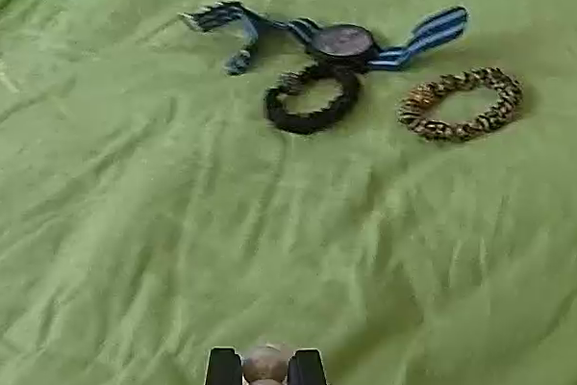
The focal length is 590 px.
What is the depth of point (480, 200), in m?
0.253
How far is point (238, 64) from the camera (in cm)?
37.1
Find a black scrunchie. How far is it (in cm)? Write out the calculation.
Pixel: (300, 124)
Opposite edges: (267, 119), (358, 78)
Span in pixels = √((358 - 267)² + (119 - 78)²) = 100 px
Physical span ≈ 5.9 cm
Depth = focal length × physical span / span in pixels = 590 × 5.9 / 100 = 34.8 cm
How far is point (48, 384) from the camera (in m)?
0.256
